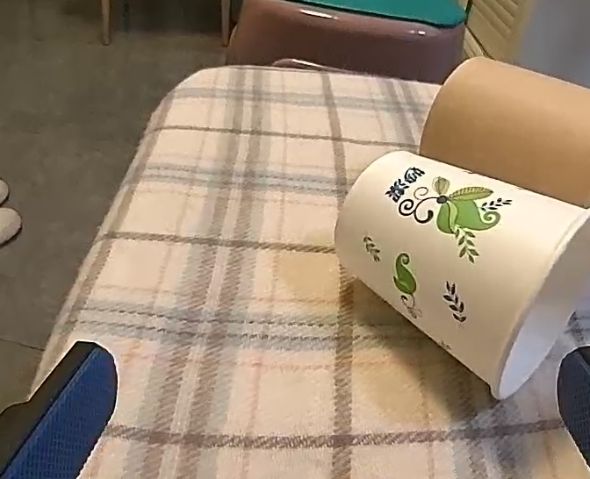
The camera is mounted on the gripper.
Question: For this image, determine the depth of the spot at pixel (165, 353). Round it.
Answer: Close to 18 centimetres.

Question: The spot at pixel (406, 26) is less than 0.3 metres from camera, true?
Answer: no

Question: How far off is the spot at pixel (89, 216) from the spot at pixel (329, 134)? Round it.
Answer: Close to 83 centimetres.

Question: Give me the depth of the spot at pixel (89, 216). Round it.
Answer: About 102 centimetres from the camera.

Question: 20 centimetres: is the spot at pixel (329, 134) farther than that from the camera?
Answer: yes

